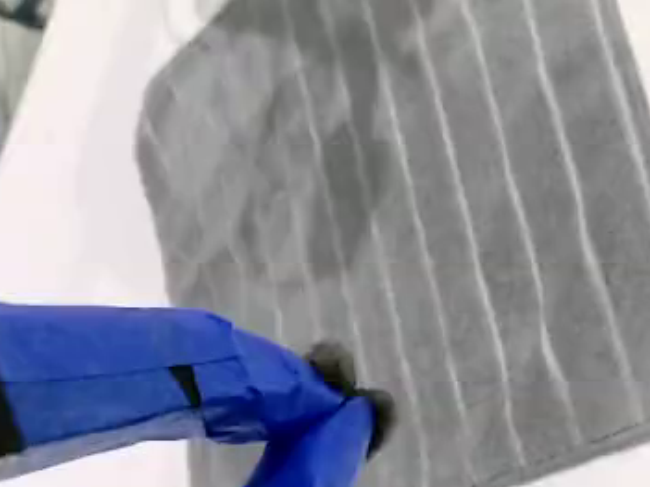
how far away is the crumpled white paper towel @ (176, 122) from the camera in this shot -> I can't spot any crumpled white paper towel.
Locate the towel with one point. -> (432, 174)
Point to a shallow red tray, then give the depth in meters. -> I can't find the shallow red tray in this picture.
